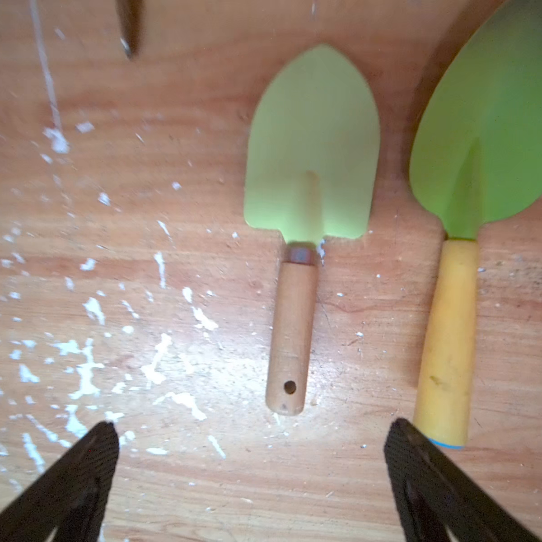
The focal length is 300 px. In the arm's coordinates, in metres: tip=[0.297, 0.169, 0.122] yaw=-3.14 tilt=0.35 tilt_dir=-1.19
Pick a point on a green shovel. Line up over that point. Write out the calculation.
Green shovel: pixel (492, 125)
Spot straight below the gripper: (273, 340)
Offset right in the image: about 0.112 m
Offset up in the image: about 0.110 m
Image right, in the arm's axes = (cos(yaw), sin(yaw)) = (cos(-3.14), sin(-3.14)) = (-1.000, -0.002)
Image up, in the arm's axes = (-sin(yaw), cos(yaw)) = (0.002, -1.000)
Move = offset right * image right + offset up * image up = 0.112 * (-1.000, -0.002) + 0.110 * (0.002, -1.000) = (-0.112, -0.110) m
Target = tip + move = (0.297, 0.169) + (-0.112, -0.110) = (0.185, 0.059) m
Distance to move = sqrt((-0.112)^2 + (-0.110)^2) = 0.157 m
Lined up already (within 0.02 m)? 0.157 >= 0.02, so no
